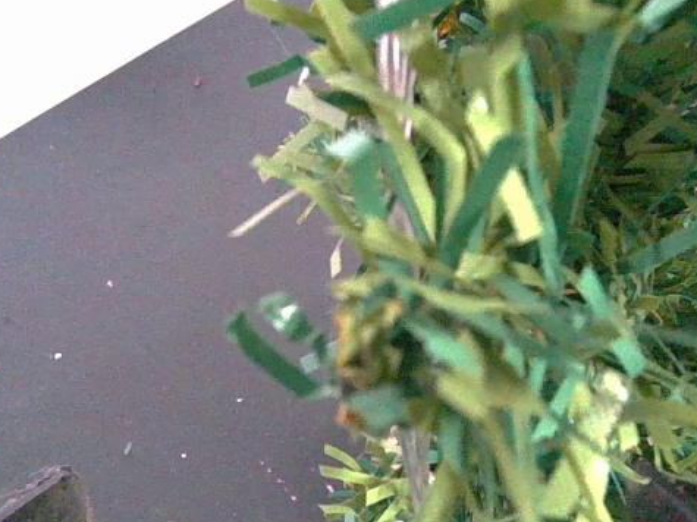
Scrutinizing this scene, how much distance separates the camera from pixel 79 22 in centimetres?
48.2

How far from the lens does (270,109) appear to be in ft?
1.59

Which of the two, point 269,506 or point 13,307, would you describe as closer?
point 269,506

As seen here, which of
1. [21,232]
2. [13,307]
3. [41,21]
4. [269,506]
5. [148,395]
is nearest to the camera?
[269,506]

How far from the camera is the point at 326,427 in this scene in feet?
1.08

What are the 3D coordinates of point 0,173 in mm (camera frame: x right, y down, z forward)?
(-269, -67, 450)

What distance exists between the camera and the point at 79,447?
325 mm

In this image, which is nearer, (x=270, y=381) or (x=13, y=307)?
(x=270, y=381)

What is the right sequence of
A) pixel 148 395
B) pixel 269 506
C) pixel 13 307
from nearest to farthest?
pixel 269 506
pixel 148 395
pixel 13 307

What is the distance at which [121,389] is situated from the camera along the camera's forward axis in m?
0.34

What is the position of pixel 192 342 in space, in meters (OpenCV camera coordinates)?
(-0.098, 0.052, 0.363)

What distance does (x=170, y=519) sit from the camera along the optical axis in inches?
11.84

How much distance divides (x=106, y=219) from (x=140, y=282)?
0.213 ft

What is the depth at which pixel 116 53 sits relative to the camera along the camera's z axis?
0.52m

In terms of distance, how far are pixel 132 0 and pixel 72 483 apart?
51.0 centimetres

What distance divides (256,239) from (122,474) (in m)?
0.17

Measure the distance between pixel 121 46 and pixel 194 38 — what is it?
0.211 feet

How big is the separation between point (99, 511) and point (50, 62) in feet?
1.19

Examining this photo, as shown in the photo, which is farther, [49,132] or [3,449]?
[49,132]

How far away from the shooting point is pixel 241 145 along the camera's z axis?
0.46 metres

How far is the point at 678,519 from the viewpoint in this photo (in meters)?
0.08

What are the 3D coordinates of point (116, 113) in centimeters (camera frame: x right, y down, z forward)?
(-19.2, -12.1, 48.6)

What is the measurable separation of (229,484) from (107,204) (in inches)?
9.13
